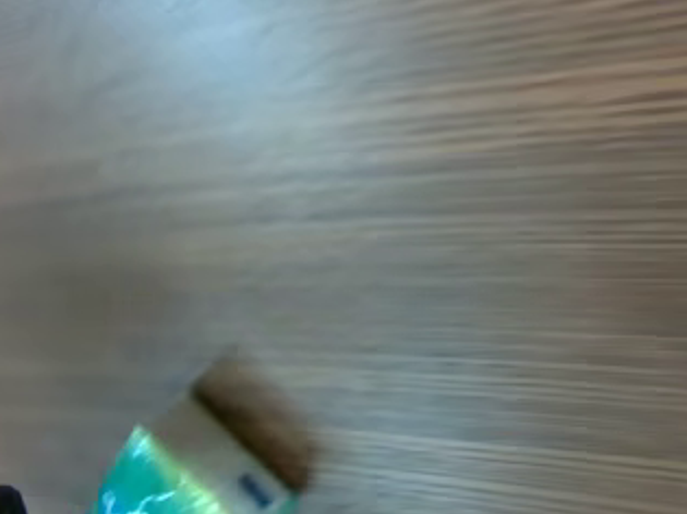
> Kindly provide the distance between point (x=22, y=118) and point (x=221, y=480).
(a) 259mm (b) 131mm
(b) 131mm
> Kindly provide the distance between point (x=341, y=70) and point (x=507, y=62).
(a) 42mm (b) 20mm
(a) 42mm
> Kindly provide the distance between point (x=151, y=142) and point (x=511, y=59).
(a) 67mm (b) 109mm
(b) 109mm
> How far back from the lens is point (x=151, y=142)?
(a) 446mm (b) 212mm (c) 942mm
(b) 212mm
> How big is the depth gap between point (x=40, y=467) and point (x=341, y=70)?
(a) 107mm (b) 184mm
(a) 107mm
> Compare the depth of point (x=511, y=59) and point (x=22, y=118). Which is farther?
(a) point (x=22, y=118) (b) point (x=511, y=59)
(a) point (x=22, y=118)
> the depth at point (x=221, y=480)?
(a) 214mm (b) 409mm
(a) 214mm
